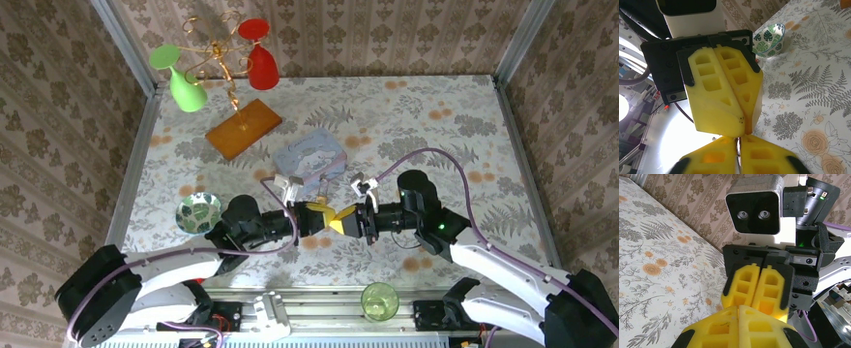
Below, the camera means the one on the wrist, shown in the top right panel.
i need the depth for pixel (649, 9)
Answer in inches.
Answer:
6.0 in
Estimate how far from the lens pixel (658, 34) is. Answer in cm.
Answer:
16.6 cm
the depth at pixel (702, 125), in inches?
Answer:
3.4 in
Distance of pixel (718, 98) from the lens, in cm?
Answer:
7.6 cm
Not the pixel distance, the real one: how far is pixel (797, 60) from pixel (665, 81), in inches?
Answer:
13.0 in
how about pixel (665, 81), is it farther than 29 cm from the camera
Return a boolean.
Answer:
false
